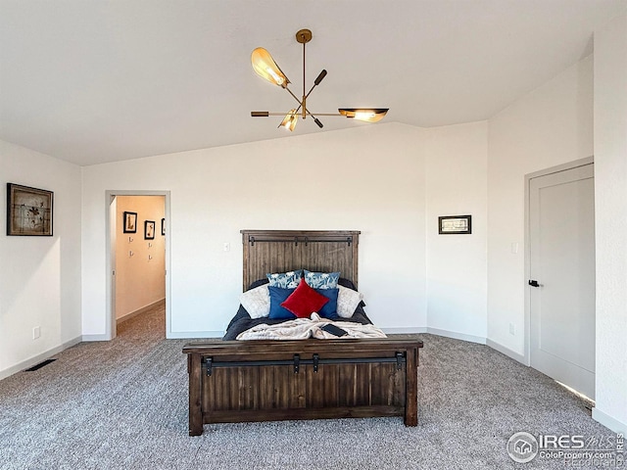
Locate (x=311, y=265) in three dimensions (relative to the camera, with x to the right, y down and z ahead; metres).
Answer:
(-0.03, 0.42, 4.47)

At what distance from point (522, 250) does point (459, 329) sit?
1405mm

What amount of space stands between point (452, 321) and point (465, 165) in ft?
7.01

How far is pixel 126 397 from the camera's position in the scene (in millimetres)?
2809

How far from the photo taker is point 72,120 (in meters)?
3.03

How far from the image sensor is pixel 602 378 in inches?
95.3

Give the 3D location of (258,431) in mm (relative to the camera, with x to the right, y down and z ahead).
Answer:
(-392, 1389, 2311)

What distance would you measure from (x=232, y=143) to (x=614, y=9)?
3906mm

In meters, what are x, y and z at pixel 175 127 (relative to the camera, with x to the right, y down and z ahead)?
(-1.52, -1.19, 3.62)

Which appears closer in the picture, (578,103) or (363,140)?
(578,103)

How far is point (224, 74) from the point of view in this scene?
2.70m

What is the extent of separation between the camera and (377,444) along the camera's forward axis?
216 cm

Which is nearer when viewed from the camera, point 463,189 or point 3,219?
point 3,219

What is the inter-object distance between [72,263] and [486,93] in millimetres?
5389

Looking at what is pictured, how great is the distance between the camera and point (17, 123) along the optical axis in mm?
2924

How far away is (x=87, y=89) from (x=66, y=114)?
52 cm

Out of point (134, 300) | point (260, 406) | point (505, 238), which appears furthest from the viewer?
point (134, 300)

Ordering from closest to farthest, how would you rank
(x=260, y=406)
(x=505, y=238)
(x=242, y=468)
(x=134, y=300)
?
(x=242, y=468), (x=260, y=406), (x=505, y=238), (x=134, y=300)

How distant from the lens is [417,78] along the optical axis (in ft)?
10.5

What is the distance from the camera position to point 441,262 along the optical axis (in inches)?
180

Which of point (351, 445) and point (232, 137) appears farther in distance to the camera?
point (232, 137)

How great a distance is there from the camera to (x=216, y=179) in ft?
14.9

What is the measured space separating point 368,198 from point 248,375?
10.0 ft
